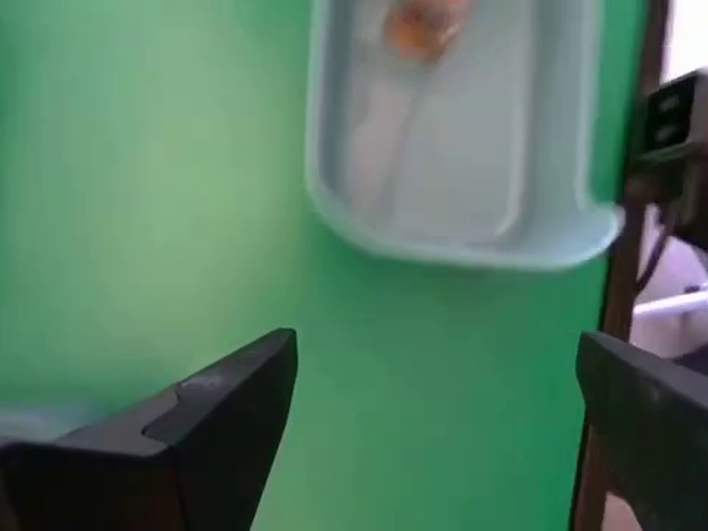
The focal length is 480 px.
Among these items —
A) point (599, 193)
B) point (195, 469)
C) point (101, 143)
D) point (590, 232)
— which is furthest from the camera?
point (599, 193)

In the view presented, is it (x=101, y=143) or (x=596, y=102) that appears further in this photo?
(x=596, y=102)

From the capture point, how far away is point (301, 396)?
0.26 m

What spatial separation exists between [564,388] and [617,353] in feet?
0.74

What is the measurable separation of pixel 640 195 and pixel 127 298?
1.012 ft

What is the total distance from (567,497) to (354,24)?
0.31 meters

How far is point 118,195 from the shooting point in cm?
25.2

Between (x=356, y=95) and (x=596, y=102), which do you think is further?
(x=596, y=102)

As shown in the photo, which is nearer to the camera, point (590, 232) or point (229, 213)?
point (590, 232)

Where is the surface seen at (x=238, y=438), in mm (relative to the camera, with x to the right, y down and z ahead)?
(-19, 29, 81)

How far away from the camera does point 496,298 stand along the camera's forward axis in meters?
0.28

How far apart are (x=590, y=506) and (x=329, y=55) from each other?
314 mm

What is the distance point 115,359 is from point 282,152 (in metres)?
0.14

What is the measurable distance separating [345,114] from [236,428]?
22.2 cm

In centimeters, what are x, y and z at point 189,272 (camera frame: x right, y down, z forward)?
(-8.6, 0.4, 25.6)

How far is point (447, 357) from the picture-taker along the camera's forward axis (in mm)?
277

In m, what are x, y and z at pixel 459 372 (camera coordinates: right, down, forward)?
(0.062, 0.063, 0.278)

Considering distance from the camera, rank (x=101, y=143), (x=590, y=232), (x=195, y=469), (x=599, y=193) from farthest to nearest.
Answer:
(x=599, y=193) > (x=101, y=143) > (x=590, y=232) > (x=195, y=469)

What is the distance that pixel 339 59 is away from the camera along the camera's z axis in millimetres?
271

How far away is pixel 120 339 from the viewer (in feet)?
0.82

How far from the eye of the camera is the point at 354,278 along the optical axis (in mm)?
270

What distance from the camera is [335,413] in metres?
0.27

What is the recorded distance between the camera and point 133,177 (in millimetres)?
253
